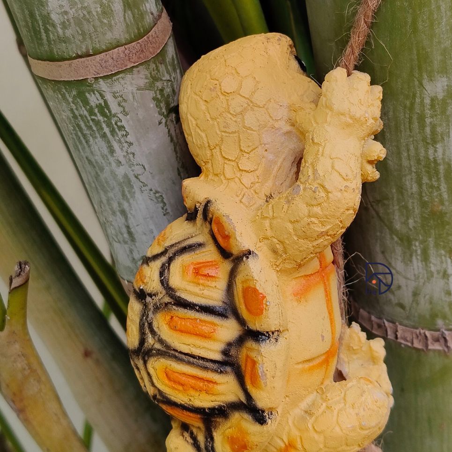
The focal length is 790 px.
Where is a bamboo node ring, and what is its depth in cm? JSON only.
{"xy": [107, 57], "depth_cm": 29.1}
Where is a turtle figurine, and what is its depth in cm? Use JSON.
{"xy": [263, 270], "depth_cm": 28.0}
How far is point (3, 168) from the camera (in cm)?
33.7
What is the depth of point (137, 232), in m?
0.33
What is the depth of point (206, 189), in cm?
29.4
